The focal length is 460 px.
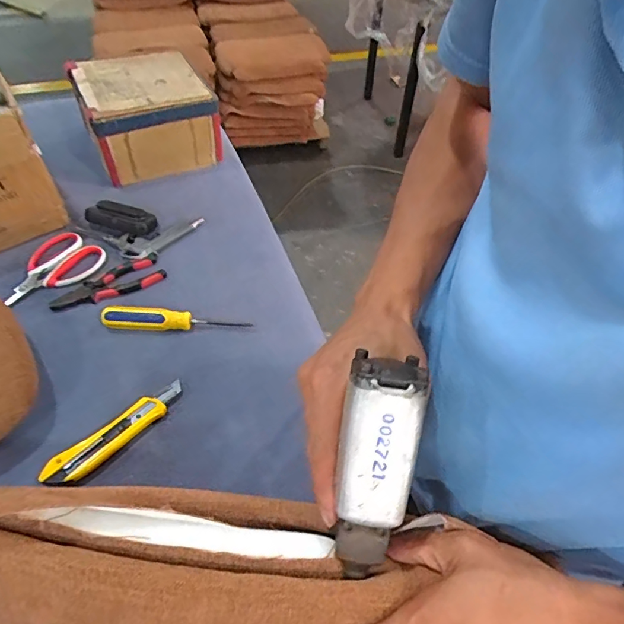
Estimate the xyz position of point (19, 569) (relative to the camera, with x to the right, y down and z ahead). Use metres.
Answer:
(-0.175, 0.154, 0.277)

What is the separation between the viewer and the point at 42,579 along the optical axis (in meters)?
0.276

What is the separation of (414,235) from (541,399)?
0.159 m

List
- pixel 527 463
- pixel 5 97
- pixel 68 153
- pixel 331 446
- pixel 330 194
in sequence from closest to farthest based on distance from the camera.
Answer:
pixel 527 463, pixel 331 446, pixel 5 97, pixel 68 153, pixel 330 194

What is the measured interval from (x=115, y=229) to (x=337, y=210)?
1.327 metres

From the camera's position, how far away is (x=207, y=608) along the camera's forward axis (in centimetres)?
27.0

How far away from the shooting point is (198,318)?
2.081 ft

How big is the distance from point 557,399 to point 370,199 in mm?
1754

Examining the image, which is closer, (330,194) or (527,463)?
(527,463)

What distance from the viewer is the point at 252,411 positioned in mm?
563

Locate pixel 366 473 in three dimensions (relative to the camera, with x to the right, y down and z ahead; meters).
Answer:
(0.030, 0.088, 0.253)

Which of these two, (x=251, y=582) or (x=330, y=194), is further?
(x=330, y=194)

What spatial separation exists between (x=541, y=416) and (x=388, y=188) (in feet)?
5.831

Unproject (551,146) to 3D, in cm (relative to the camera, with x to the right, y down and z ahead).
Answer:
(10.8, -7.5, 20.8)

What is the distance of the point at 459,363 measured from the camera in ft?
0.961

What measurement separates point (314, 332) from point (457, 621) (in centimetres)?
43.9

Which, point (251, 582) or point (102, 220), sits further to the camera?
point (102, 220)

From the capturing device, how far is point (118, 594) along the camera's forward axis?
0.892ft

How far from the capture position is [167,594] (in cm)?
27.0

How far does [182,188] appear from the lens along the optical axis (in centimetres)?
80.1

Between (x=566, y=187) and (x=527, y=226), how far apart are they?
1.53 inches

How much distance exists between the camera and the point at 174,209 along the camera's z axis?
0.768 metres

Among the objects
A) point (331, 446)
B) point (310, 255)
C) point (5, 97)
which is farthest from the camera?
point (310, 255)
